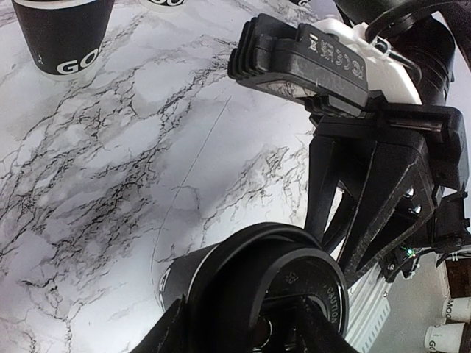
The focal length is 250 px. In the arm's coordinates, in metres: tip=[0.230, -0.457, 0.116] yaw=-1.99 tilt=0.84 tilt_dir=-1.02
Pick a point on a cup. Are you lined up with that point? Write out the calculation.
Cup: at (64, 31)
Going straight down, the gripper lands at: (242, 310)
Error right in the image ~ -0.103 m
Error up in the image ~ 0.151 m
Image right, in the arm's axes = (cos(yaw), sin(yaw)) = (cos(-1.99), sin(-1.99)) = (-0.407, -0.913)
Image up, in the arm's axes = (-sin(yaw), cos(yaw)) = (0.913, -0.407)
Move = error right * image right + error up * image up = -0.103 * (-0.407, -0.913) + 0.151 * (0.913, -0.407) = (0.180, 0.033) m
Target = tip + move = (0.230, -0.457) + (0.180, 0.033) = (0.410, -0.424) m
Length of the move = sqrt(0.180**2 + 0.033**2) = 0.183 m
Lined up (within 0.02 m)? 0.183 >= 0.02, so no
